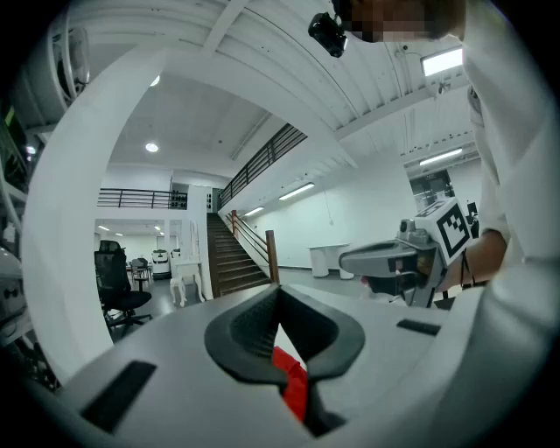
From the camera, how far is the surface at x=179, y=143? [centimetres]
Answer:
Roughly 443.4 centimetres.
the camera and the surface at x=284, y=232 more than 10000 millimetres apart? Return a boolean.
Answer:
false
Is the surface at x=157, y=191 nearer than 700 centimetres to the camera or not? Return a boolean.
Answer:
true
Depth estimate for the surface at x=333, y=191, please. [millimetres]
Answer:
About 3222 millimetres.
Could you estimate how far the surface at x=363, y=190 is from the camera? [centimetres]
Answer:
It's roughly 265.6 centimetres from the lens.
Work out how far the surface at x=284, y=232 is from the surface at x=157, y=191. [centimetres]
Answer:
Roughly 554.9 centimetres.
